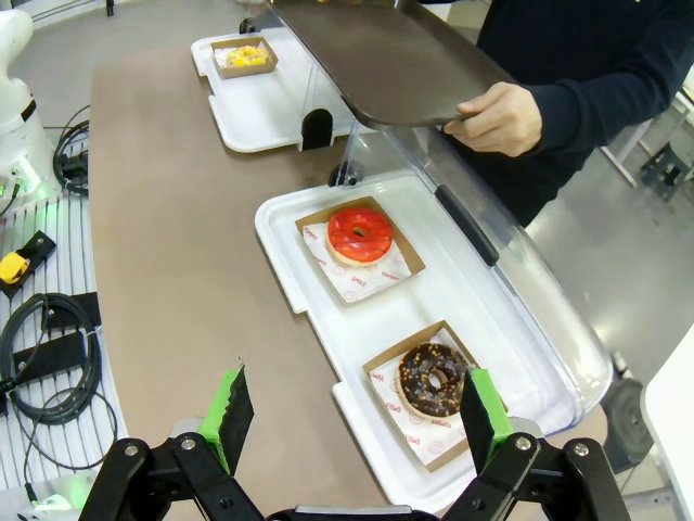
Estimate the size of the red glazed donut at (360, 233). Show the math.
Real size ≈ 8.7 cm
Opposite edges: (328, 237), (392, 237)
Size in the image = 392 - 328 = 64 px
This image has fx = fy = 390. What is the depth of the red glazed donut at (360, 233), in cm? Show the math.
Depth = focal length * real size / size in the image = 390 * 8.7 / 64 = 53.0 cm
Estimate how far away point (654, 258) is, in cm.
210.8
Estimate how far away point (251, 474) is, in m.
0.376
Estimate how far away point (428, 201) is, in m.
0.629
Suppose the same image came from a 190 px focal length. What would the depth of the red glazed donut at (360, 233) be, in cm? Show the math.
Depth = focal length * real size / size in the image = 190 * 8.7 / 64 = 25.8 cm
